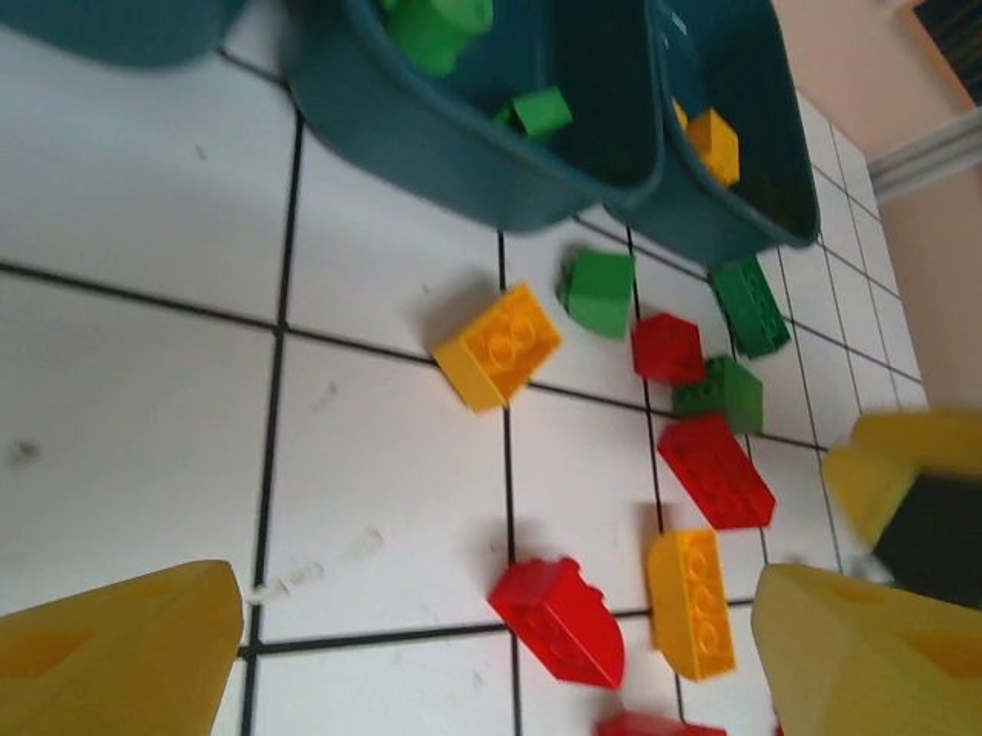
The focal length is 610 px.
nearer the camera? the yellow lego @ <493, 359> or the green block @ <741, 287>
=> yellow lego
Give an estimate of the overall length of the red lego @ <554, 612>. Answer in inches. A rough figure will do.
=> 2
Would a 2 in slot accommodate the yellow lego @ <493, 359> widthwise? (Y/N)
=> Y
Camera-to-red lego @ <554, 612> range in inches? A rough figure will do.
=> 8
